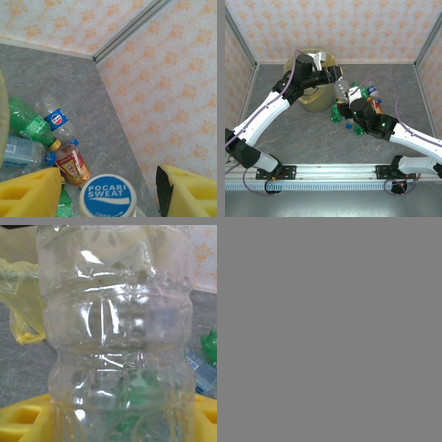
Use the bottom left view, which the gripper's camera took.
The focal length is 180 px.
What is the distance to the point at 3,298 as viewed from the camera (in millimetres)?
182

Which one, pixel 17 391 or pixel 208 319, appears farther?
pixel 208 319

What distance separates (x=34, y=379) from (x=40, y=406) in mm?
380

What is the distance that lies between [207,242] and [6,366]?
624mm

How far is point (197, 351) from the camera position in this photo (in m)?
0.398

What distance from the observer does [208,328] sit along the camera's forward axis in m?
0.436

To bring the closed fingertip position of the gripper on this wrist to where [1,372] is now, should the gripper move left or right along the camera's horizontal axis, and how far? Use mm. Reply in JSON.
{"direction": "left", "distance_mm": 264}

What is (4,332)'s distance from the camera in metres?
0.534

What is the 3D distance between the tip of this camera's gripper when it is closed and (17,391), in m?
0.387

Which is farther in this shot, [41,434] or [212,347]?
[212,347]

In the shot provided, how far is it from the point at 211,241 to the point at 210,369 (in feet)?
1.204

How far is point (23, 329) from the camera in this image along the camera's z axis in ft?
0.843

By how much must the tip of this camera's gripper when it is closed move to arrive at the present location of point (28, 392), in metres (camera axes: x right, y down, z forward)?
(-0.182, 0.094, 0.307)

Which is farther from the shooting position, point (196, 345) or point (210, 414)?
point (196, 345)

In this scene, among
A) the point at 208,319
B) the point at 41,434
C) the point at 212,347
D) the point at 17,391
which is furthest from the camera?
the point at 208,319

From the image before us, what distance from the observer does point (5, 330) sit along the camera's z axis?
1.767 ft

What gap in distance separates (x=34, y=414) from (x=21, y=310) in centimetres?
15.2

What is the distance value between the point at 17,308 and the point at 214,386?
1.043ft

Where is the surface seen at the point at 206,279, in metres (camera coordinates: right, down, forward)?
(0.316, -0.172, 0.540)

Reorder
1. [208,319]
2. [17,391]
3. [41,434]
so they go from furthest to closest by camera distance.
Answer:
1. [208,319]
2. [17,391]
3. [41,434]

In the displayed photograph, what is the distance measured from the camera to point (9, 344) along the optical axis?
19.72 inches

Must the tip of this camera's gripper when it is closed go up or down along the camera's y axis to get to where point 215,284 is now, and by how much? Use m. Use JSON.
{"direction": "up", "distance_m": 0.192}

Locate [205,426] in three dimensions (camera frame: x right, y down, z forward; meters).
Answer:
(0.034, 0.033, 0.059)

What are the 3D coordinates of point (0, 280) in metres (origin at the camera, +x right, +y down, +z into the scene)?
(-0.097, -0.047, 0.165)

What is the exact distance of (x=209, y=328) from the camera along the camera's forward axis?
17.13 inches

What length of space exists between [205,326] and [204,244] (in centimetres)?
23.8

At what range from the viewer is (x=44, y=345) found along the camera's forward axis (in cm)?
48.0
